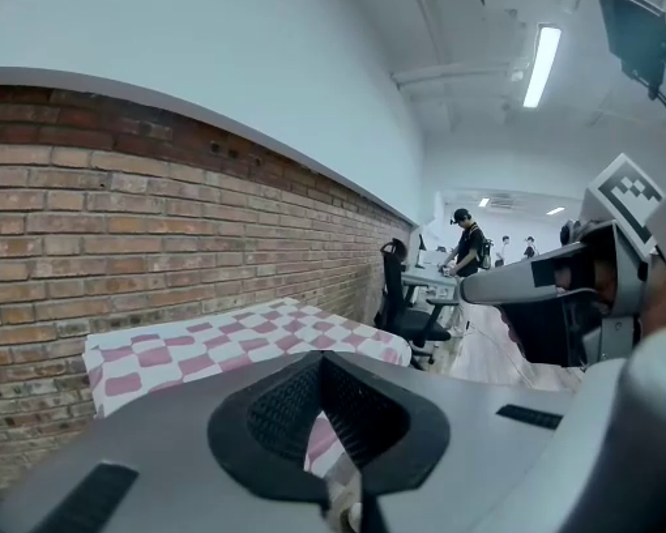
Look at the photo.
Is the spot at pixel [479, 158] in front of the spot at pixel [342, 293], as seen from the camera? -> no
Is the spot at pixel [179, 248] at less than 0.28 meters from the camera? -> no
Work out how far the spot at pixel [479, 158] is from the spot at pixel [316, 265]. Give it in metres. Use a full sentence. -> As the crow flies, the spot at pixel [479, 158] to the spot at pixel [316, 265] is 3.32 meters.
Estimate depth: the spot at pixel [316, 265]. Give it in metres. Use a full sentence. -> From where the picture was taken, the spot at pixel [316, 265] is about 1.17 meters away.
